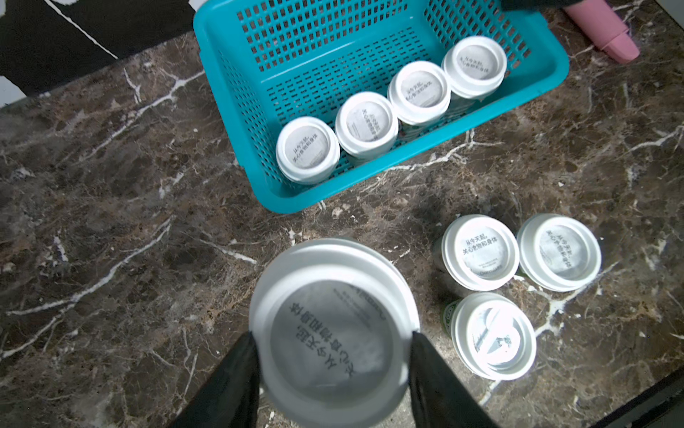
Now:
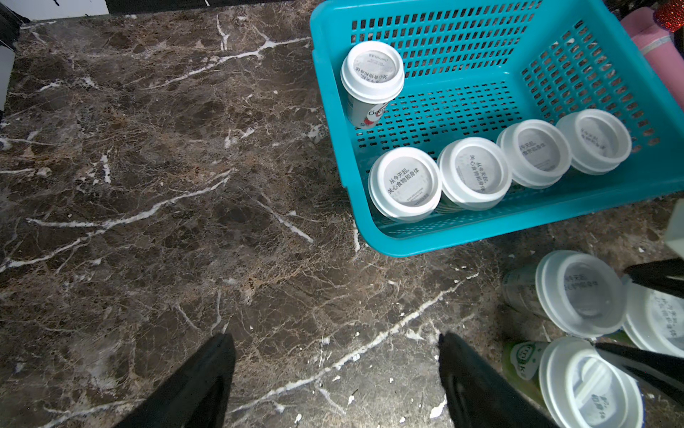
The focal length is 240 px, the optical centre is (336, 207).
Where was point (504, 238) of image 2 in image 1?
[429, 207]
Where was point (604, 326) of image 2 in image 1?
[502, 277]
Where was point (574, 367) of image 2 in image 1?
[475, 321]
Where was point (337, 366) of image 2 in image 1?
hidden
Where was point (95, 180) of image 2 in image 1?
[54, 261]
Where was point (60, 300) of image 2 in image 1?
[53, 373]
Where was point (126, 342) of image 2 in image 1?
[116, 393]
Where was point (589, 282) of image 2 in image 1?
[489, 240]
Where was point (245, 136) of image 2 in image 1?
[177, 181]
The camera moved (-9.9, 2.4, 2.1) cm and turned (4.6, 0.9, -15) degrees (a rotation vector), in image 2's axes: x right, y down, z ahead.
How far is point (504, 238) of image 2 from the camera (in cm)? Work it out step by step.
Same point in image 1: (429, 207)
Lens distortion: small
With the camera's turn undone = (429, 207) rotated by (-4.6, -0.9, 15) degrees = (420, 250)
Parallax in x = 420 - 504 = -84 px
Pixels from centre = 420 - 336 = 84 px
Depth = (focal length * move right - pixels from centre * move ahead) / parallax = (240 * (-9.9) - 84 * 2.1) / (-84) = (-2376 - 176.4) / (-84) = -2552.4 / (-84) = 30.4 cm
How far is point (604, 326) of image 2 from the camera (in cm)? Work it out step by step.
Same point in image 1: (502, 277)
Lens distortion: small, but non-square pixels can throw off triangulation
Depth by eye: about 20.3 cm
